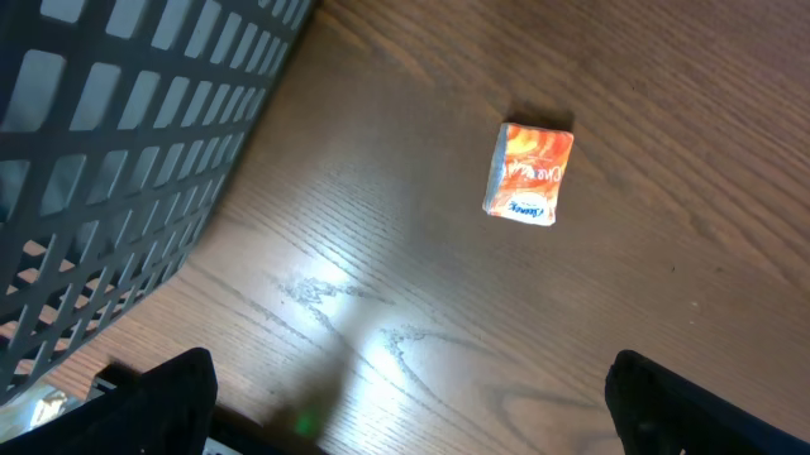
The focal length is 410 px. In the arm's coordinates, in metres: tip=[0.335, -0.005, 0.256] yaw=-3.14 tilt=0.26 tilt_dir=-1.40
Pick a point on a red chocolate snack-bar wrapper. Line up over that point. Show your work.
Red chocolate snack-bar wrapper: at (533, 149)
Spot straight below the gripper: (421, 205)
Offset right in the picture ≈ 0.086 m
Offset up in the picture ≈ 0.050 m
Picture right, in the arm's axes = (cos(yaw), sin(yaw)) = (cos(-3.14), sin(-3.14)) = (-1.000, -0.002)
Picture up, in the arm's axes = (-sin(yaw), cos(yaw)) = (0.002, -1.000)
Move = offset right · picture right + offset up · picture up = 0.086 · (-1.000, -0.002) + 0.050 · (0.002, -1.000) = (-0.086, -0.050) m
Goal = tip + move = (0.335, -0.005) + (-0.086, -0.050) = (0.249, -0.055) m
Distance to move = √((-0.086)² + (-0.050)²) = 0.099 m
Lined up before moving (within 0.02 m)? 0.099 ≥ 0.02, so no
